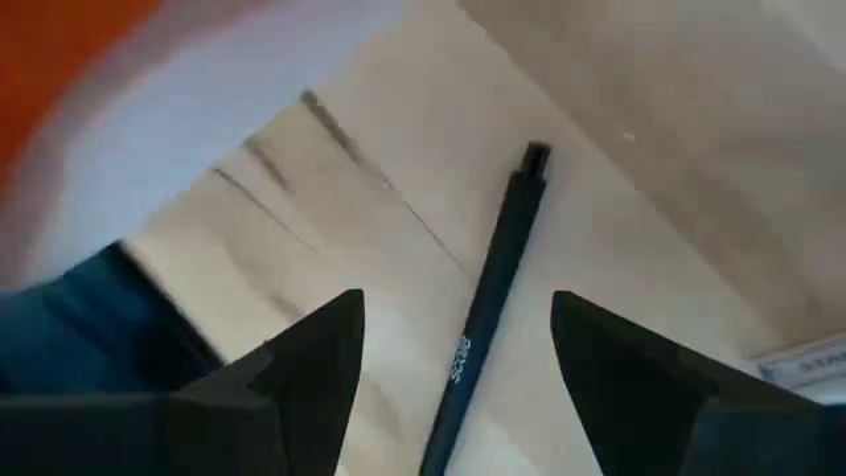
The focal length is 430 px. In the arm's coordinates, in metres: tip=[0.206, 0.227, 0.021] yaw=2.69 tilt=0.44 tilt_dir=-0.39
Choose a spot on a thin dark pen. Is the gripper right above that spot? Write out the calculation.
Thin dark pen: at (488, 319)
Going straight down, the gripper lands at: (494, 268)
Error right in the picture ≈ 0.000 m
Error up in the picture ≈ -0.018 m
Picture right, in the arm's axes = (cos(yaw), sin(yaw)) = (cos(2.69), sin(2.69)) = (-0.900, 0.436)
Picture up, in the arm's axes = (-sin(yaw), cos(yaw)) = (-0.436, -0.900)
Move = error right · picture right + error up · picture up = 0.000 · (-0.900, 0.436) + (-0.018) · (-0.436, -0.900) = (0.008, 0.016) m
Goal = tip + move = (0.206, 0.227) + (0.008, 0.016) = (0.214, 0.243) m
Length of the move = √(0.008² + 0.016²) = 0.018 m
Lined up (within 0.02 m)? 0.018 < 0.02, so yes
